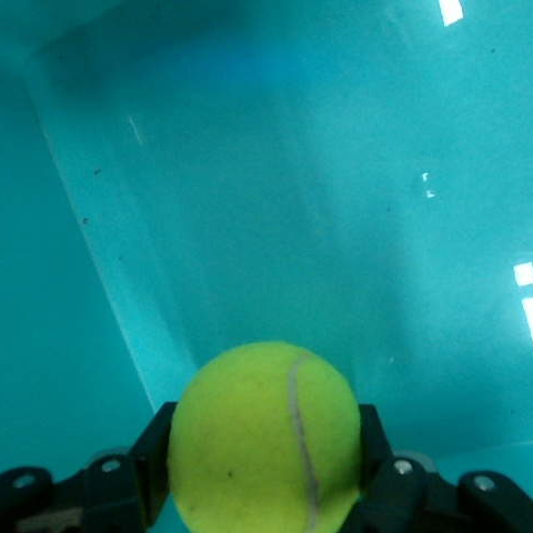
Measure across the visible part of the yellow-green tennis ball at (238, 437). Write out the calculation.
Real span ≈ 5.6 cm
Opposite edges: (170, 437), (359, 437)
Span in pixels = 359 − 170 = 189 px
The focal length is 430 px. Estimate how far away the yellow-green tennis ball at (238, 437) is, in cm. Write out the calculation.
Distance from the camera = focal length × real span ÷ span in pixels = 430 × 5.6 ÷ 189 = 12.7 cm
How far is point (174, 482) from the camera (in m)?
0.123
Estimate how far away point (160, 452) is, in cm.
13.1
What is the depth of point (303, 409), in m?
0.122
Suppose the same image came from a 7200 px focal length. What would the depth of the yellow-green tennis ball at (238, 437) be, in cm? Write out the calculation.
Distance from the camera = focal length × real span ÷ span in pixels = 7200 × 5.6 ÷ 189 = 213.3 cm
